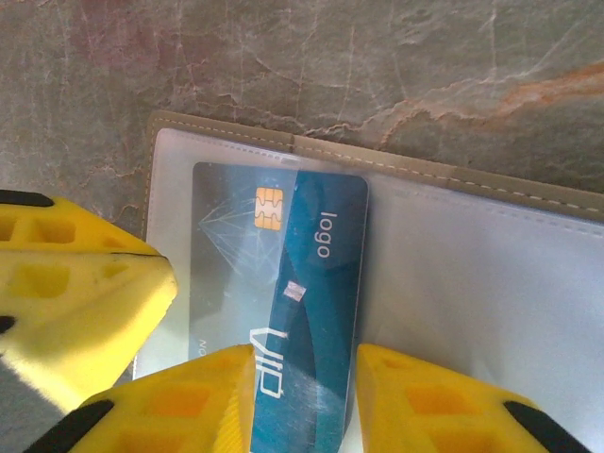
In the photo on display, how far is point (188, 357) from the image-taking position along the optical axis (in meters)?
0.131

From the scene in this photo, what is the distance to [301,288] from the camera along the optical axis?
3.88 inches

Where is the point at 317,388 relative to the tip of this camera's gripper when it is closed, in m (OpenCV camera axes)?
(0.003, 0.009, 0.005)

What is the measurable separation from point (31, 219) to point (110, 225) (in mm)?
18

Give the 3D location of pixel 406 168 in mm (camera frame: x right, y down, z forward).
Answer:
(24, -13, 88)

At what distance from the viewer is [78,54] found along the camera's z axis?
0.529ft

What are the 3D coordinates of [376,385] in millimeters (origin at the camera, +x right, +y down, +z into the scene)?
(13, 31, 71)

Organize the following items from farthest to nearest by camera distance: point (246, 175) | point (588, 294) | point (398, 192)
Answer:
1. point (246, 175)
2. point (398, 192)
3. point (588, 294)

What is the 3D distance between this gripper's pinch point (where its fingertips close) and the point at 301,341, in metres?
0.007

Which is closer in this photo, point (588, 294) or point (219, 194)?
point (588, 294)

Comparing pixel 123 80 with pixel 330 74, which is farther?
pixel 123 80

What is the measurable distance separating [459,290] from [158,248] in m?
0.108

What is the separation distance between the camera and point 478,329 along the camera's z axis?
8.1 centimetres

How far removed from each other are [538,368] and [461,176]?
43 mm

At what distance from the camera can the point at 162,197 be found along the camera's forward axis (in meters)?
0.139

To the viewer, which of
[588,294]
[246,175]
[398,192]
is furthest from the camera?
[246,175]

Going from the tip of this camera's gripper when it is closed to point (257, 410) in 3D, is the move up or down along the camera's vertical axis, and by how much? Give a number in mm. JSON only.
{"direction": "down", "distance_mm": 19}

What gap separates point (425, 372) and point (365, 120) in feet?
0.196

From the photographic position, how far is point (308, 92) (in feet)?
0.330

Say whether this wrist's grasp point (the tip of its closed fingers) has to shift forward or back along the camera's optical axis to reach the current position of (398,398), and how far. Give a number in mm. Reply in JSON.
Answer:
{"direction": "back", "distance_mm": 28}

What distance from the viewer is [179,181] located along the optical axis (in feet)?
0.434

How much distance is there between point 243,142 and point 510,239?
0.078m

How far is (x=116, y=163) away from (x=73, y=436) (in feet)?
0.399

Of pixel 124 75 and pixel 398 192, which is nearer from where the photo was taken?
pixel 398 192

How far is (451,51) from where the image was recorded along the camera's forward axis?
3.16 inches

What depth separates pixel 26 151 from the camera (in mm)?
198

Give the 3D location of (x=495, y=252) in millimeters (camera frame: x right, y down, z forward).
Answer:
(40, 6, 77)
